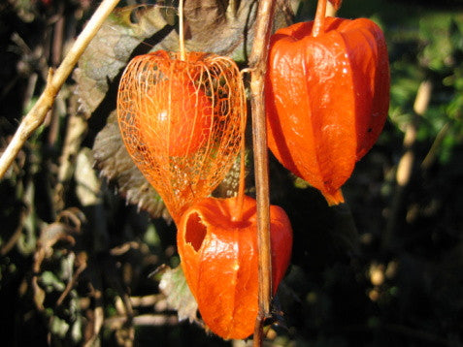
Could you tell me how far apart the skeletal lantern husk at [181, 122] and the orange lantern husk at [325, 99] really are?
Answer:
The distance separating the skeletal lantern husk at [181, 122] and the orange lantern husk at [325, 99] is roughly 44 millimeters.
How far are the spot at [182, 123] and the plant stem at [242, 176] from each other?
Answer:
Measured in 3D, the distance from the spot at [182, 123] to the plant stem at [242, 176] is 24 millimeters.
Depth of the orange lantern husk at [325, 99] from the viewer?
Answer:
From the viewpoint of this photo, the orange lantern husk at [325, 99] is 220 millimeters away.
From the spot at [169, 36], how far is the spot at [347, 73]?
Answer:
A straight line from the spot at [169, 36] to the spot at [347, 73] would be 83 millimeters long.
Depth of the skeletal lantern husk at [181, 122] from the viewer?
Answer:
Judging by eye, the skeletal lantern husk at [181, 122] is 237 millimeters from the camera.
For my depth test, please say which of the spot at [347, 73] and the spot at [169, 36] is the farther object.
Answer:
For the spot at [347, 73] versus the spot at [169, 36], the deeper object is the spot at [169, 36].
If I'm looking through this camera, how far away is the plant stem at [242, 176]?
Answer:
Judging by eye, the plant stem at [242, 176] is 232 millimeters from the camera.
